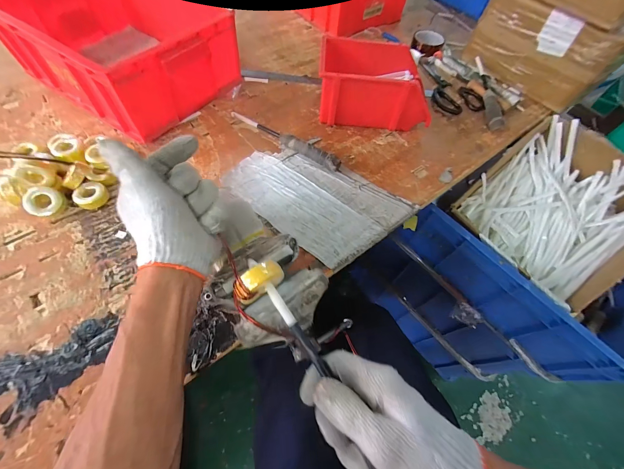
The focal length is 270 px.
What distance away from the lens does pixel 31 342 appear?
0.36 m

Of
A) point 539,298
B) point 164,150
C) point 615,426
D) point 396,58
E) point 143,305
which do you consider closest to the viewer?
point 143,305

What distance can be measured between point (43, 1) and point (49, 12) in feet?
0.06

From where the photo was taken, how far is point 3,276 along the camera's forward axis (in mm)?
398

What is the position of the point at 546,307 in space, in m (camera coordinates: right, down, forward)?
(0.458, 0.143, 0.530)

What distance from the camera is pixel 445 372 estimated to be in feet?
3.53

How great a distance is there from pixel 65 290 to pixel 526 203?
948 millimetres

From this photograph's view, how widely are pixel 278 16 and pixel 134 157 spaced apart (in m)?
0.88

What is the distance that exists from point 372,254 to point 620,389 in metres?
1.26

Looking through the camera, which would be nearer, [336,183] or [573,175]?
[336,183]

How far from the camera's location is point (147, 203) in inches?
9.09

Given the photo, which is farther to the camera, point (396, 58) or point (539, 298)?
point (396, 58)

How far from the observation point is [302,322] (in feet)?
0.94

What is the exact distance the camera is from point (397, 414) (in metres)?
0.21

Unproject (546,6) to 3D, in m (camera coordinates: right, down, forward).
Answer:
(0.542, -0.526, 0.624)

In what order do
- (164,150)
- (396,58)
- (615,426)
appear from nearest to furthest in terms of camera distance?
1. (164,150)
2. (396,58)
3. (615,426)

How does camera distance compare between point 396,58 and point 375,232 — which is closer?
point 375,232

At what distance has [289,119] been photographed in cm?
61.1

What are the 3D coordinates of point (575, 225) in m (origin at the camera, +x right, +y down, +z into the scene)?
(0.614, -0.021, 0.630)

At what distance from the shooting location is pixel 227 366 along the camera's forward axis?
1.04 m

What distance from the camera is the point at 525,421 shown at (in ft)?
3.42

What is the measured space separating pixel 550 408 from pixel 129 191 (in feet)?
5.17

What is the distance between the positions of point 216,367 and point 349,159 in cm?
91.7
